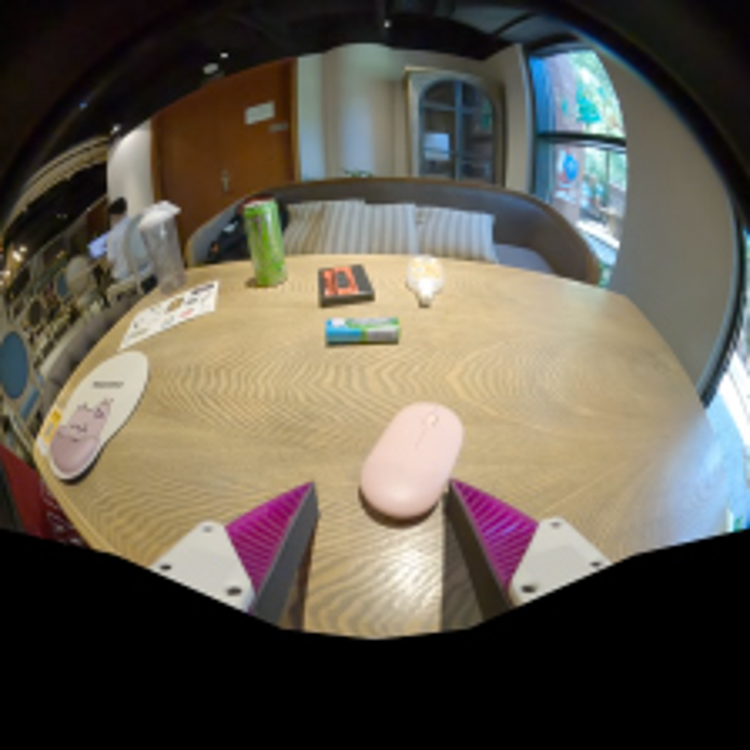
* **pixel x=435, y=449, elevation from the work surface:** 24 mm
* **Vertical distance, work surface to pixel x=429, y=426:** 23 mm
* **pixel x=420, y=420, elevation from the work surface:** 22 mm
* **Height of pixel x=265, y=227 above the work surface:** 109 mm
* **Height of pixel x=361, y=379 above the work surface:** 0 mm
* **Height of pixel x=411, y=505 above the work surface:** 22 mm
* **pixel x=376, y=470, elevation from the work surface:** 24 mm
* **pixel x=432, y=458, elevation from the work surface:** 25 mm
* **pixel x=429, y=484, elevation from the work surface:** 24 mm
